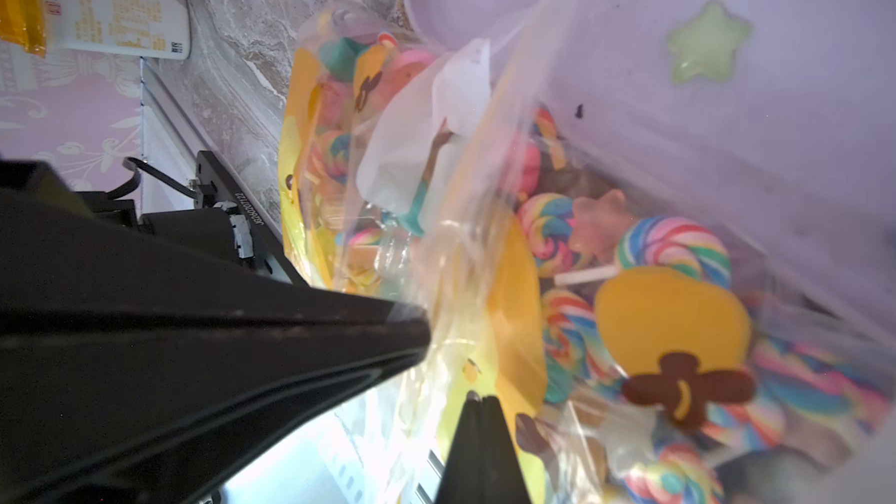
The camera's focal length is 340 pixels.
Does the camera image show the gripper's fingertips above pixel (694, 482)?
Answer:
Yes.
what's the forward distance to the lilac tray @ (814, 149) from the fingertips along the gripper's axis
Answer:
1.2 inches forward.
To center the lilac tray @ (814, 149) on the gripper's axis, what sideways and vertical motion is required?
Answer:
3.6 inches right, then 2.5 inches up.
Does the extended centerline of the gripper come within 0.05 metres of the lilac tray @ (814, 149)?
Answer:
no
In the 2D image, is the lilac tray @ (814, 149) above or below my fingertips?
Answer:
Above.
